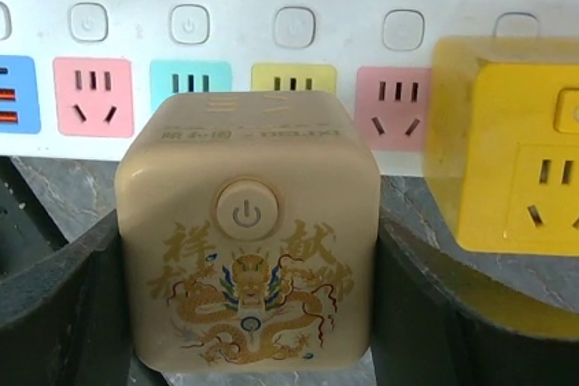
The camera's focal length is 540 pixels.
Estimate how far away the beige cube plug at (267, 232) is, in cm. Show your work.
Real size ≈ 5.5 cm
Edge pixels: (121, 232), (376, 232)
Size in the image = 376 − 121 = 255 px
Distance from the camera = focal length × real size ÷ size in the image = 540 × 5.5 ÷ 255 = 11.6 cm
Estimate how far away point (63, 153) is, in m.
0.235
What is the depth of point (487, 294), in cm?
8.3
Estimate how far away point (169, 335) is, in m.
0.120
